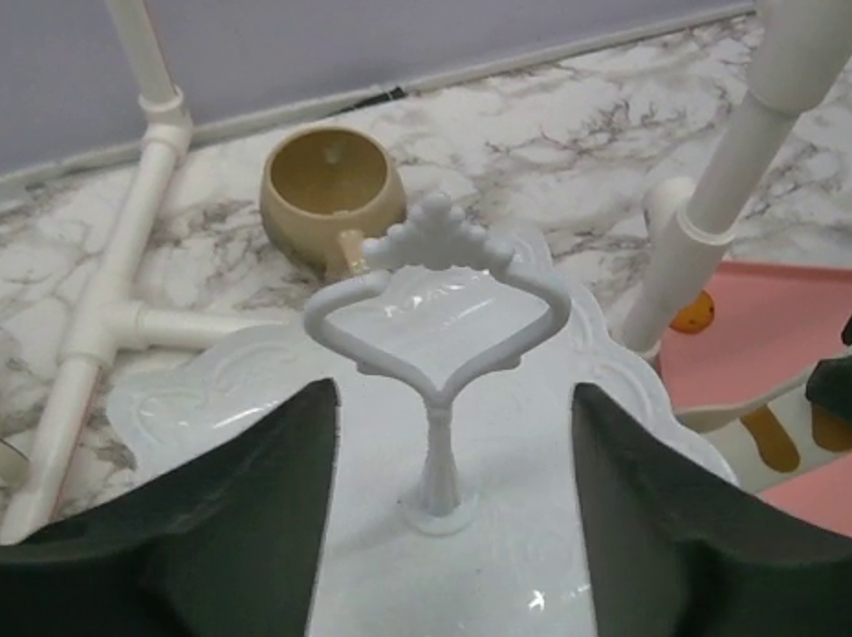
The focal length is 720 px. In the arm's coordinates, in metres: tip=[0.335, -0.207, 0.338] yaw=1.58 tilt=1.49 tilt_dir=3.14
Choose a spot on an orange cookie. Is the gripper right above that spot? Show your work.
Orange cookie: pixel (702, 321)
Going straight down, the gripper lands at: (443, 483)
Offset right in the image ~ 0.200 m
Offset up in the image ~ 0.232 m
Image right, in the arm's axes = (cos(yaw), sin(yaw)) = (cos(1.58), sin(1.58)) = (-0.009, 1.000)
Image up, in the arm's axes = (-sin(yaw), cos(yaw)) = (-1.000, -0.009)
Move = offset right * image right + offset up * image up = 0.200 * (-0.009, 1.000) + 0.232 * (-1.000, -0.009) = (-0.234, 0.198) m
New position = tip + move = (0.335, -0.207) + (-0.234, 0.198) = (0.101, -0.009) m
Distance to move = sqrt((-0.234)**2 + 0.198**2) = 0.307 m
Lined up (within 0.02 m)? 0.307 >= 0.02, so no
